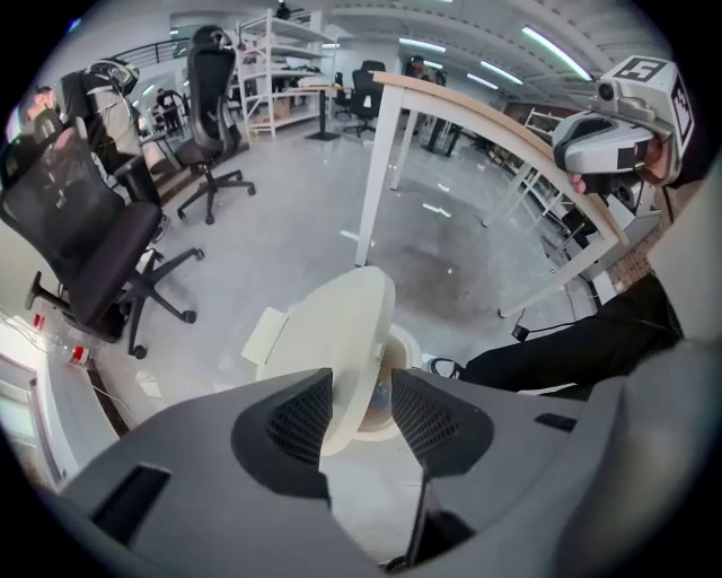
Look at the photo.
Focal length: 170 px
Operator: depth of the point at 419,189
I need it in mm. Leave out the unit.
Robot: 1427
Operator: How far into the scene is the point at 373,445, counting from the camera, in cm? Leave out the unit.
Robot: 50
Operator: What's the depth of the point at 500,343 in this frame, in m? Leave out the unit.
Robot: 0.77
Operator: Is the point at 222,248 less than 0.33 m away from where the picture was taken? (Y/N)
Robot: N
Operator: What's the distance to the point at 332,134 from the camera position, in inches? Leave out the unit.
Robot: 80
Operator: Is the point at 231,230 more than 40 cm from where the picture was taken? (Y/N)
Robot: Y
